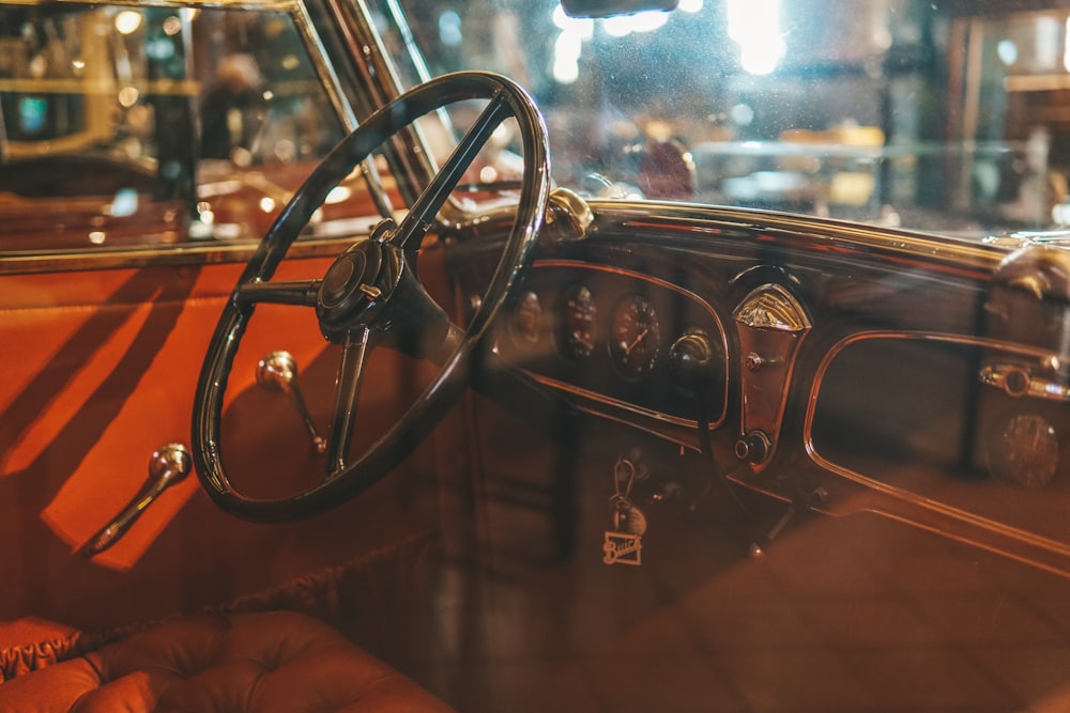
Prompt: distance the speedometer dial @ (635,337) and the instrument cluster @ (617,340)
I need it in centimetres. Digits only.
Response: 3

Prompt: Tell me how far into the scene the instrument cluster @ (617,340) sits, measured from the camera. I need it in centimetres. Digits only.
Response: 147

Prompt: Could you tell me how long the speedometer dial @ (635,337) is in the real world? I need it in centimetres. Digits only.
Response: 8

